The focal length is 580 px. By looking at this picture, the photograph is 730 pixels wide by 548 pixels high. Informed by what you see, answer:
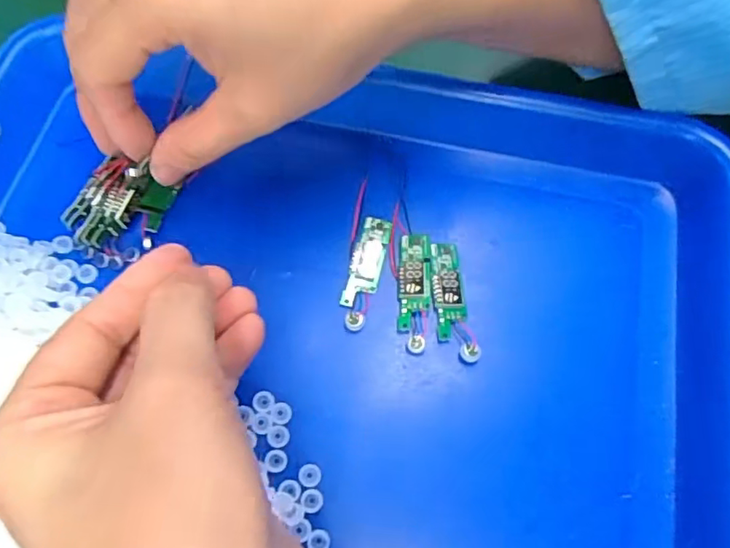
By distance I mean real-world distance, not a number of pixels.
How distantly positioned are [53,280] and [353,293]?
0.12m

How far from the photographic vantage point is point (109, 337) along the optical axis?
0.17 meters

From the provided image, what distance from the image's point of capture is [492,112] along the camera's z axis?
25.5 cm

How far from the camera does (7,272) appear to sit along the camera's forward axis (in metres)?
0.23

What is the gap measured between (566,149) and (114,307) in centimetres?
19.7

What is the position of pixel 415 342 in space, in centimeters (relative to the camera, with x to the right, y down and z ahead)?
(2.0, 2.7, 22.5)

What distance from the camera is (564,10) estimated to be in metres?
0.21

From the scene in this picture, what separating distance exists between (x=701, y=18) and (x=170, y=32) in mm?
184

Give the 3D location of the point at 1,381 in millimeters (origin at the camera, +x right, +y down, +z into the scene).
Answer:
(-134, 40, 213)

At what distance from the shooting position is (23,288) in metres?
0.23

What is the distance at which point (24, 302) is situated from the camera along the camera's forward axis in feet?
0.75

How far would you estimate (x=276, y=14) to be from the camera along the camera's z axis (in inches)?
6.71

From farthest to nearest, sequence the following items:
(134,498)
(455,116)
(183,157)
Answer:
1. (455,116)
2. (183,157)
3. (134,498)

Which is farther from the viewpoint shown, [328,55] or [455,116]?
[455,116]

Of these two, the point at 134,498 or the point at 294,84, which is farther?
the point at 294,84

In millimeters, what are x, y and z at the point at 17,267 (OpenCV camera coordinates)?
(-142, -3, 236)

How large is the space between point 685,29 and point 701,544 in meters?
0.19

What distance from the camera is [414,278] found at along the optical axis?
235 mm

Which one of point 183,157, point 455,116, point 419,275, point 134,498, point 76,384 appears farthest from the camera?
point 455,116

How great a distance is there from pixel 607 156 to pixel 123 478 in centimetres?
22.8

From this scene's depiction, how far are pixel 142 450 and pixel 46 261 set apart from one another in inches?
5.94

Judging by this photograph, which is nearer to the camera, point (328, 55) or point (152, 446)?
point (152, 446)

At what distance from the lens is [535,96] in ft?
0.82
